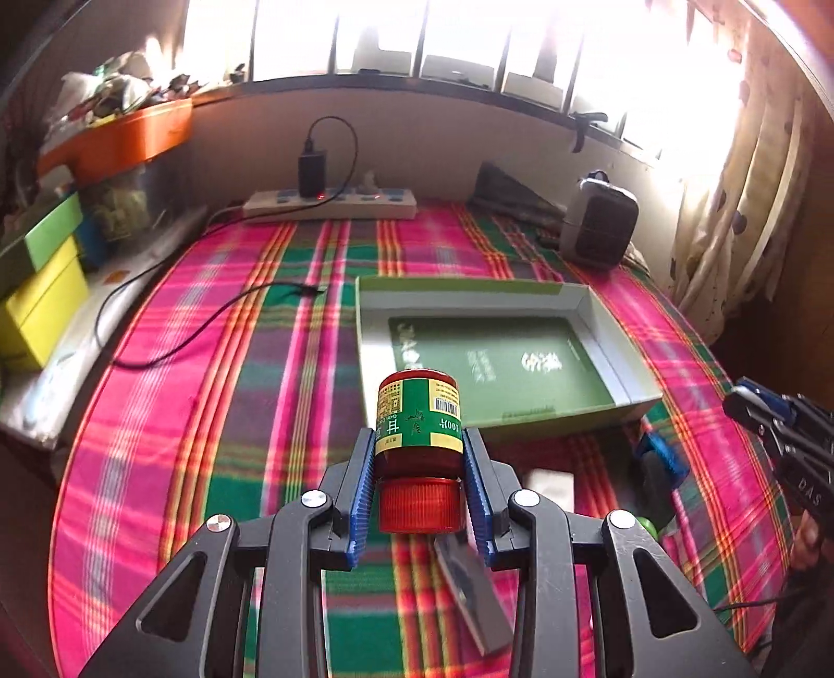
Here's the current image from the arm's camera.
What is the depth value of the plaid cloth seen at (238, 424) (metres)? The plaid cloth seen at (238, 424) sits about 0.189 m away.
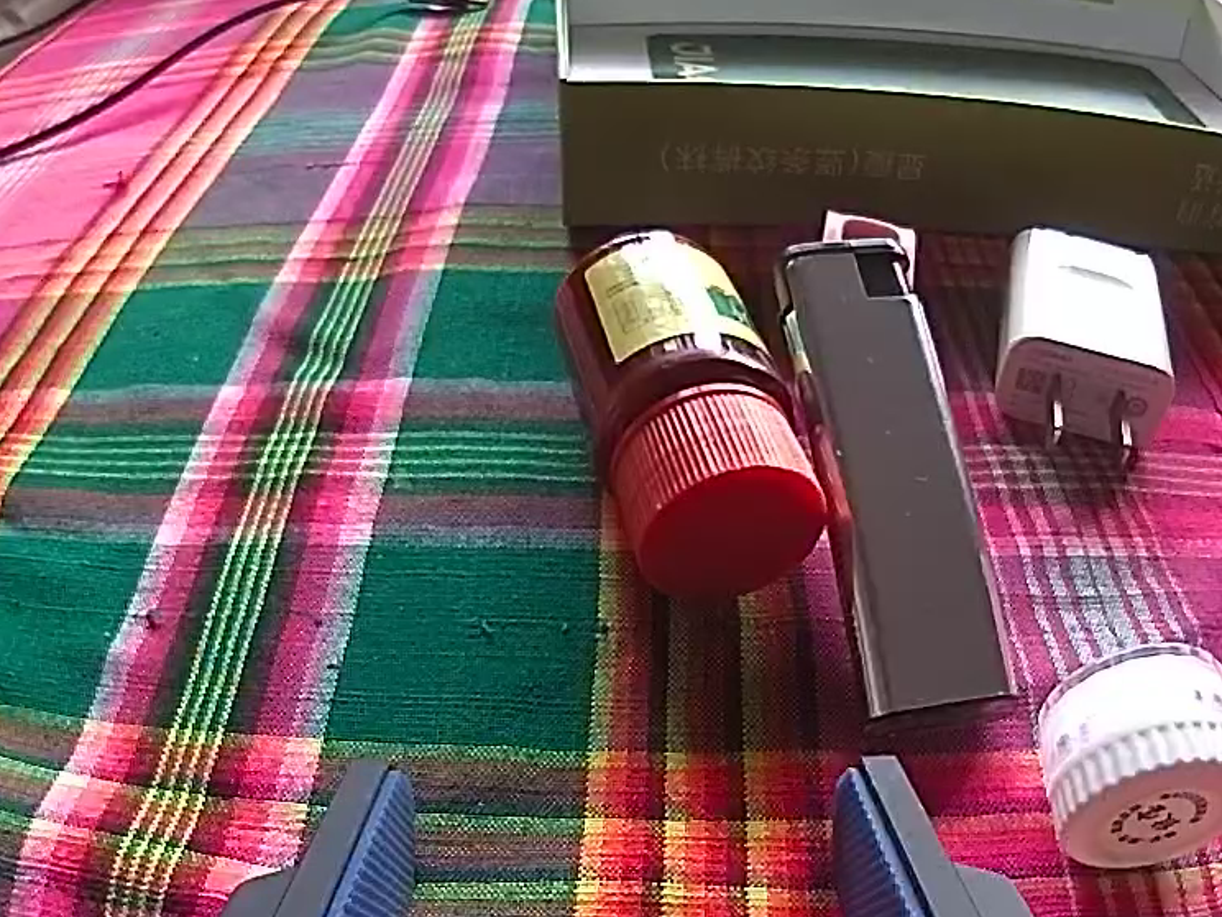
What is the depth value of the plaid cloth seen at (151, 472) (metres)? The plaid cloth seen at (151, 472) sits about 0.171 m away.
